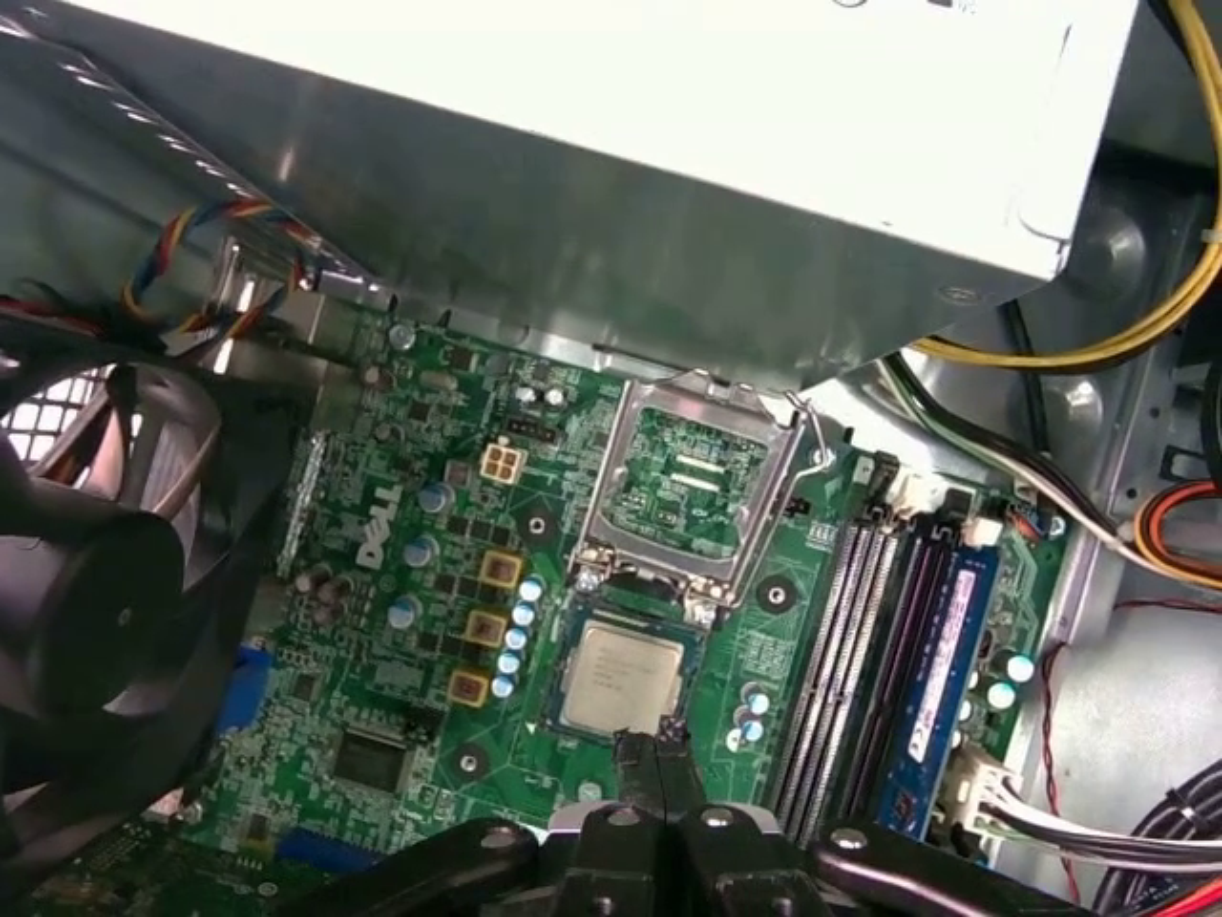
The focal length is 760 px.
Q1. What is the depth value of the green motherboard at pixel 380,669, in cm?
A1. Roughly 22.9 cm.

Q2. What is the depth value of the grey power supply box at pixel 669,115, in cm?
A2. Roughly 8.7 cm.

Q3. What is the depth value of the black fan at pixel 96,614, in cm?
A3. Roughly 12.6 cm.

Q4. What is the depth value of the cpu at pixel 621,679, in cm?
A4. Roughly 22.2 cm.

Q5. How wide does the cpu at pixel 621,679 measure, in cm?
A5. Probably around 3.3 cm.

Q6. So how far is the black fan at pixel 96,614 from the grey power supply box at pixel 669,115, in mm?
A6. 120 mm

